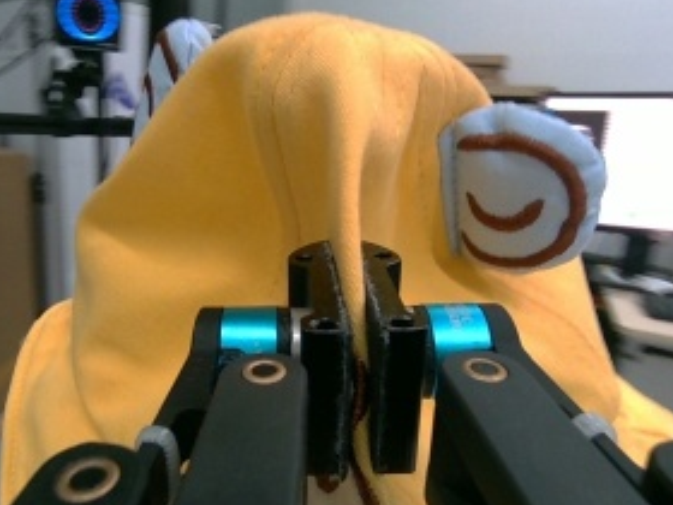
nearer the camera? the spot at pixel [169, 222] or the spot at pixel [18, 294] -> the spot at pixel [169, 222]
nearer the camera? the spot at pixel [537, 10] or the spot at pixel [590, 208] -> the spot at pixel [590, 208]
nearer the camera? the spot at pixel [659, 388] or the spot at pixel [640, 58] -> the spot at pixel [659, 388]
